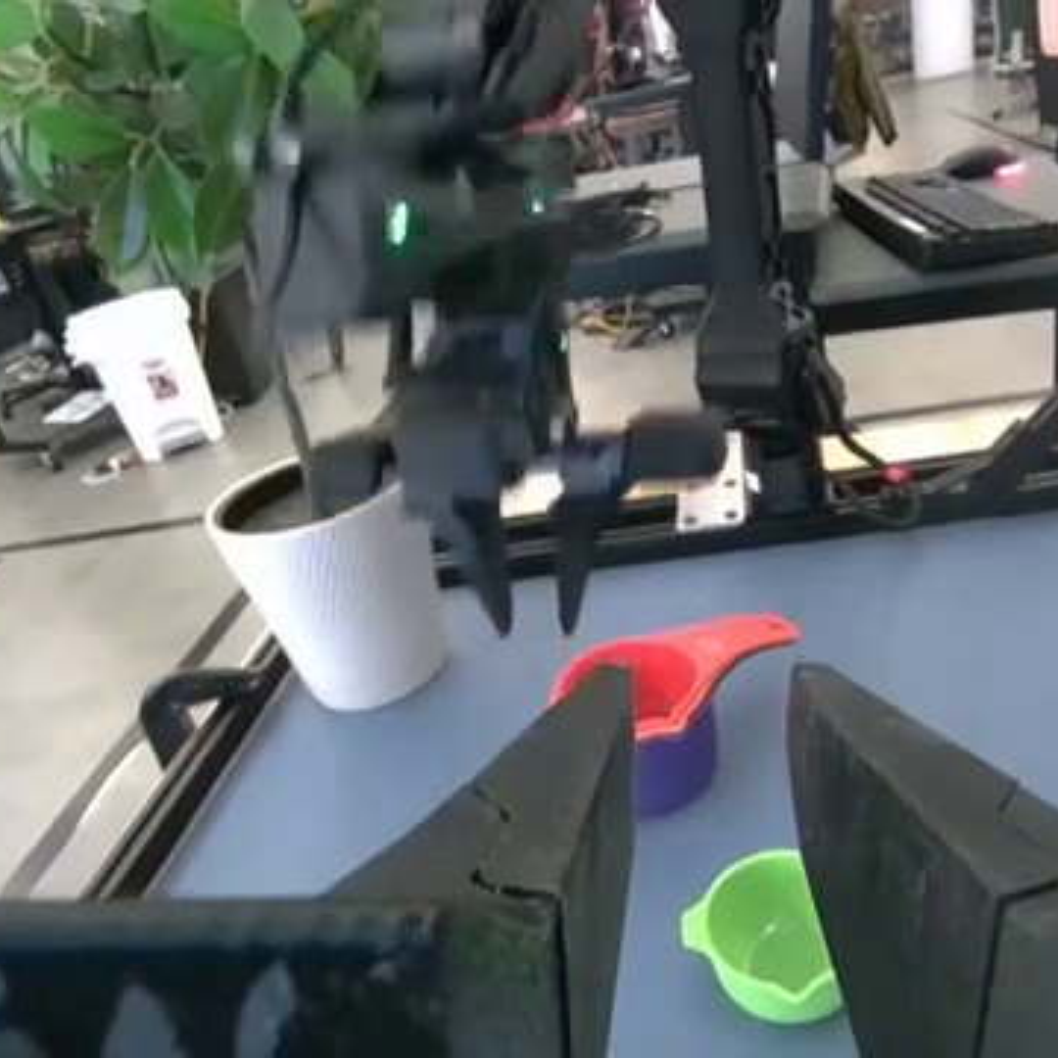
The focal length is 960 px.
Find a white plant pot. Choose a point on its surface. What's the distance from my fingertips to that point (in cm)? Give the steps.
Where the fingertips would meet: pixel (714, 704), depth ≈ 11.0 cm
White plant pot: pixel (333, 574), depth ≈ 54.5 cm
Forward = object depth − fingertip depth = 54.5 − 11.0 = 43.5 cm
Right of the fingertips ≈ -17.7 cm
Down from the fingertips ≈ 0.2 cm
Straight-line distance = √(forward² + right² + down²) = √(43.5² + (-17.7)² + 0.2²) = 47.0 cm
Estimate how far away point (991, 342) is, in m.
3.057
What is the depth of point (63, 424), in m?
3.991
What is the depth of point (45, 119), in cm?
40.6
